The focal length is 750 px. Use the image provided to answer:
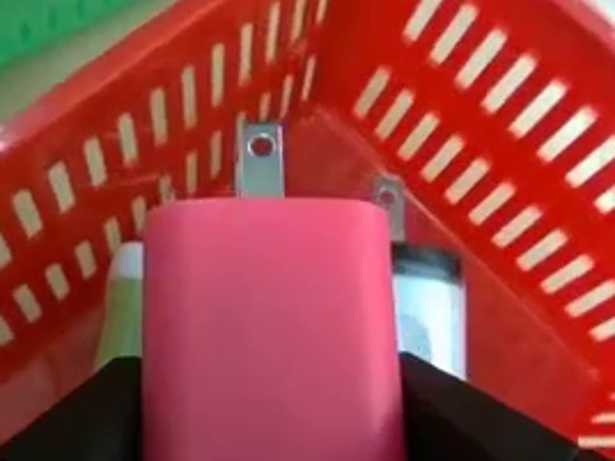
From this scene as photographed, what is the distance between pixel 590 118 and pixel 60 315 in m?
0.11

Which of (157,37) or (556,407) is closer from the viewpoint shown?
(157,37)

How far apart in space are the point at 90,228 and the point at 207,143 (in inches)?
1.18

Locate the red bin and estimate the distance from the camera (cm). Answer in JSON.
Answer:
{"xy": [556, 207], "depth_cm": 15.5}

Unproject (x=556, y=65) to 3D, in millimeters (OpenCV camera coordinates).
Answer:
(44, -29, 142)

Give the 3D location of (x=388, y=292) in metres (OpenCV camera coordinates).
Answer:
(0.010, 0.008, 0.100)

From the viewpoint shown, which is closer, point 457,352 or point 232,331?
point 232,331

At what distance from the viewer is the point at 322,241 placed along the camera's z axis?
9.9cm

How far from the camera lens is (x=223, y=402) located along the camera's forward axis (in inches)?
3.53

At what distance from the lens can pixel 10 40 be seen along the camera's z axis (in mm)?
153

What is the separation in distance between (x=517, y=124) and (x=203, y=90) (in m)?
0.06

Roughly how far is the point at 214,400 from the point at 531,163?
9.1 cm

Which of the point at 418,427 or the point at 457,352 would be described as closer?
the point at 418,427

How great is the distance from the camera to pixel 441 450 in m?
0.09

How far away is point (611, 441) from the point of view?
0.489 feet

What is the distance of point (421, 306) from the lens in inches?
5.33

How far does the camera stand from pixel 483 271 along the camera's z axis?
0.17 metres

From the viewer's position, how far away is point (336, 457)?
0.09m

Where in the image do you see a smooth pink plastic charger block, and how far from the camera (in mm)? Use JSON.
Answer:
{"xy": [271, 354], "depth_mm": 92}
